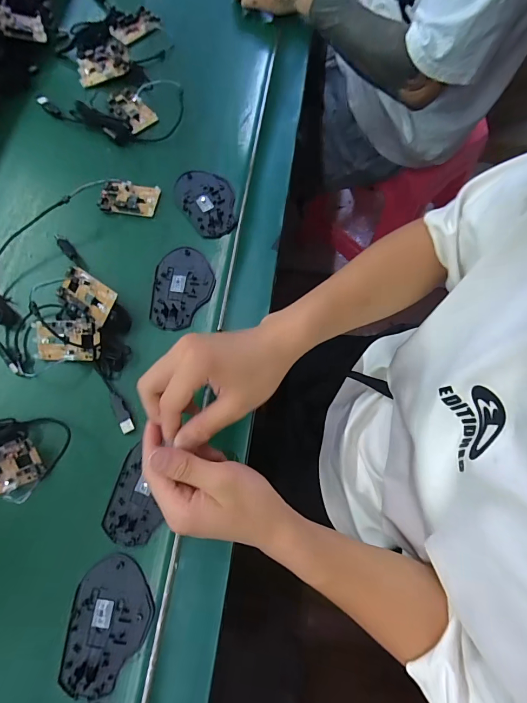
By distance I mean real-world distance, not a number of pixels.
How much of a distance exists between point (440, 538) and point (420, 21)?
672mm

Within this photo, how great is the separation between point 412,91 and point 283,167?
0.854 ft

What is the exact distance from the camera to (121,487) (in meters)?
0.375

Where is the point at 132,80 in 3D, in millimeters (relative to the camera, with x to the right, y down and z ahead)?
(-207, -427, 574)

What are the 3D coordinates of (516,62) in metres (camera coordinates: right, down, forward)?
(0.445, -0.507, 0.637)

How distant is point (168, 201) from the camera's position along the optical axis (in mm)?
503

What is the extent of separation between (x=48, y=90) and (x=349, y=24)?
486 mm

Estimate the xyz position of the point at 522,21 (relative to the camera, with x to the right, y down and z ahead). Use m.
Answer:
(0.387, -0.493, 0.542)

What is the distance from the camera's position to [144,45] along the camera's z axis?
60.8 cm

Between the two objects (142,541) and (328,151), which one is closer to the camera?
(142,541)

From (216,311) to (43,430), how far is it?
0.765ft

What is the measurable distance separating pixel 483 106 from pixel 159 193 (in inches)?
25.94

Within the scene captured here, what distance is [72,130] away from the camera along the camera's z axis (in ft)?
1.808

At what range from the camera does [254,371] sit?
288 millimetres

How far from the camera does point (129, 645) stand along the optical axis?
0.332 meters

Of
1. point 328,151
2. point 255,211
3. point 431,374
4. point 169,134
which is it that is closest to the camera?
point 431,374

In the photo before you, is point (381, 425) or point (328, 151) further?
point (328, 151)

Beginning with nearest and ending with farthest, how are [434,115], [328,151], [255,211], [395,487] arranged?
[395,487], [255,211], [434,115], [328,151]

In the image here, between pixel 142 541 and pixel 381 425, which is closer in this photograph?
pixel 142 541

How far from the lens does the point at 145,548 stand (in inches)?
14.12

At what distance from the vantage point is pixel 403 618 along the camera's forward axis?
30.4 centimetres

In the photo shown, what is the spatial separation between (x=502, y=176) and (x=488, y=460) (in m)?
0.241

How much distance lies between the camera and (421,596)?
307mm
